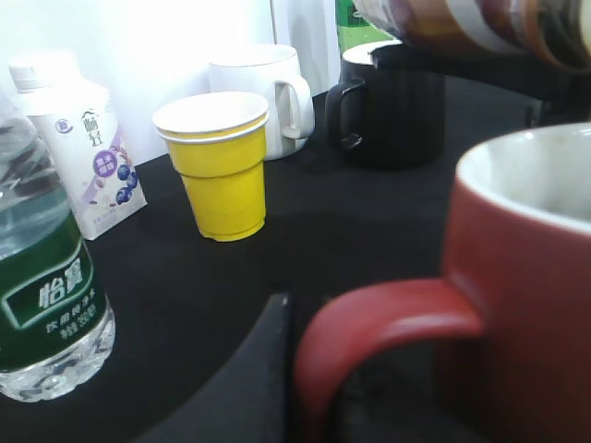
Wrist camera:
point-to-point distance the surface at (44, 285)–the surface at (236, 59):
0.33 m
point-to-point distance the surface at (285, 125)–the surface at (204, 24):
0.15 m
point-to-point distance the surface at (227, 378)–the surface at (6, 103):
0.16 m
